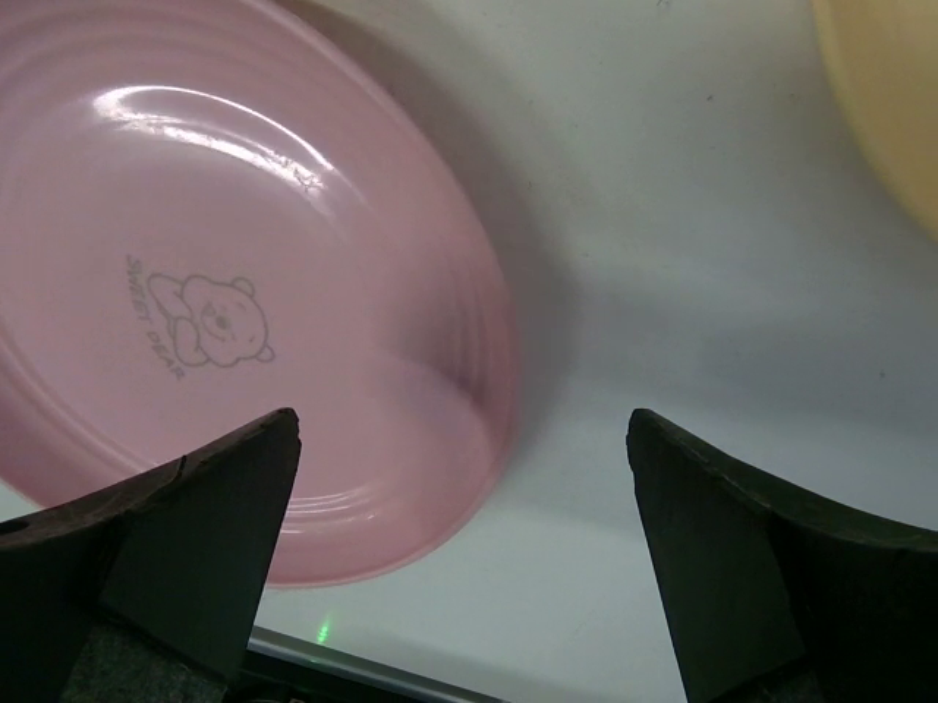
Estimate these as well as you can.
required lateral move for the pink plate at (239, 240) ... left
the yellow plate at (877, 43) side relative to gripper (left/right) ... right
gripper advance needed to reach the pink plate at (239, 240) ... 5 centimetres
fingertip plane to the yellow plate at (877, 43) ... 4 centimetres
